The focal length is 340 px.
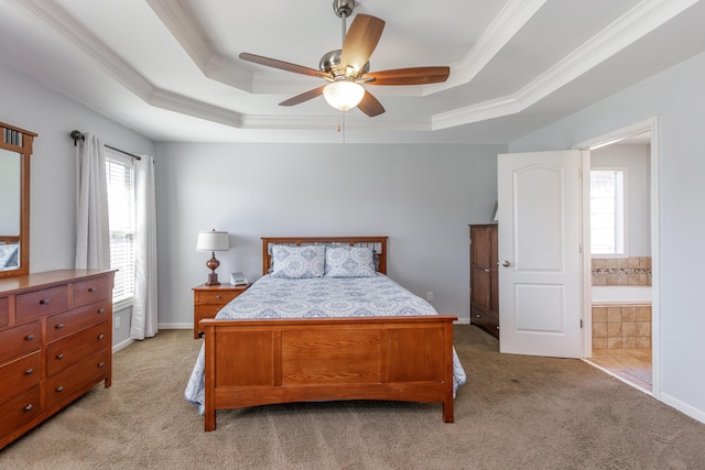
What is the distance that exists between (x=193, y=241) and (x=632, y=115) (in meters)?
4.77

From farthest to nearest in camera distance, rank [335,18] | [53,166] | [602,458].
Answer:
1. [53,166]
2. [335,18]
3. [602,458]

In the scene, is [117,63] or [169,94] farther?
[169,94]

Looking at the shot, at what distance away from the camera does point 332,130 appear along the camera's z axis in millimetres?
4027

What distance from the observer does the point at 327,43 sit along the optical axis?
260 centimetres

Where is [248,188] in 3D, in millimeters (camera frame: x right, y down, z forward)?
(-1366, -607, 4480)

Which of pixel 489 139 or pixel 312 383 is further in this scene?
pixel 489 139

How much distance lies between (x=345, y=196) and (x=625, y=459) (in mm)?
3589

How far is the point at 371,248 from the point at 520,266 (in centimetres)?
179

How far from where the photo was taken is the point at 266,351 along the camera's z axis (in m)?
2.20

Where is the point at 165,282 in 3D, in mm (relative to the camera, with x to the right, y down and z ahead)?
(-2409, 611, 4406)

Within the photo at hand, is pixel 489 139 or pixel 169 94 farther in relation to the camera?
pixel 489 139

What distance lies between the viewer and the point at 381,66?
116 inches

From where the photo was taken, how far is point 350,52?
6.15ft

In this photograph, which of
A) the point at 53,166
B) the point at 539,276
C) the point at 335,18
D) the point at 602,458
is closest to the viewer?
the point at 602,458

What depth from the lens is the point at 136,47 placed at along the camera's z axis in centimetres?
238

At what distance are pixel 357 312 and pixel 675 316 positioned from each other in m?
2.28

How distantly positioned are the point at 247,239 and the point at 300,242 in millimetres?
701

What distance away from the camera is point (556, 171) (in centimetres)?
340

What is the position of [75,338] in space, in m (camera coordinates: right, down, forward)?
(-1.94, 0.73, 2.39)

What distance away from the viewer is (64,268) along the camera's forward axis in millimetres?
2932

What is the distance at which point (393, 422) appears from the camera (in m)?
2.25

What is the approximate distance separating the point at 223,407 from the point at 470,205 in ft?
12.5
